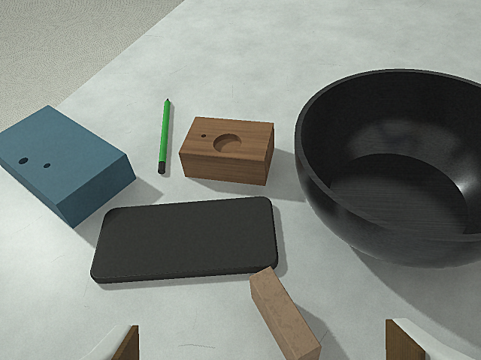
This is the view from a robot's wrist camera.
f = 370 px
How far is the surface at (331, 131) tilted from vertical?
25°.
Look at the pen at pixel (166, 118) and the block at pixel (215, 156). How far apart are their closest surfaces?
20 mm.
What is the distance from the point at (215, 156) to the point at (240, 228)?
70 mm.
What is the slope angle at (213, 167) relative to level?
90°.
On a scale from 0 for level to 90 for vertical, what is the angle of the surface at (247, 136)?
0°.
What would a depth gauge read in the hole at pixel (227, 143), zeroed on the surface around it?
7 mm.
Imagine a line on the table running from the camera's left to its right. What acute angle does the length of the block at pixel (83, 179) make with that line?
39°.
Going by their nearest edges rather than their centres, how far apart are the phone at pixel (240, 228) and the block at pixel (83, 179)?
16 mm.
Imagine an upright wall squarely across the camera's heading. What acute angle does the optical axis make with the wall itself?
42°.
